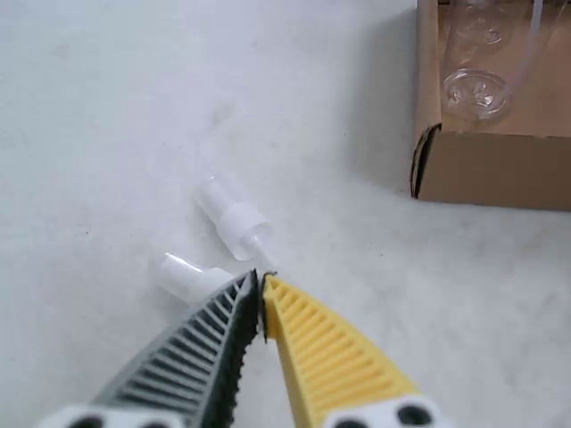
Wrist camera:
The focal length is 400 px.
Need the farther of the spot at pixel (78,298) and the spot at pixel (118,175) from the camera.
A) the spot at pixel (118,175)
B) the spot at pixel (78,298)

A

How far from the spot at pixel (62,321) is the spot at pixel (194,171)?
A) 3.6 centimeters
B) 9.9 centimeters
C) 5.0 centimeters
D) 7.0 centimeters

B

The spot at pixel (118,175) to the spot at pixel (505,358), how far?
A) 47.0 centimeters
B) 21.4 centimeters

B

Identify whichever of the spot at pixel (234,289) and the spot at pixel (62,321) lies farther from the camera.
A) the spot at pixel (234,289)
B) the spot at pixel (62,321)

B

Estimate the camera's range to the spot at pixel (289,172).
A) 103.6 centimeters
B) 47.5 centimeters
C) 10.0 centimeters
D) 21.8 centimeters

D

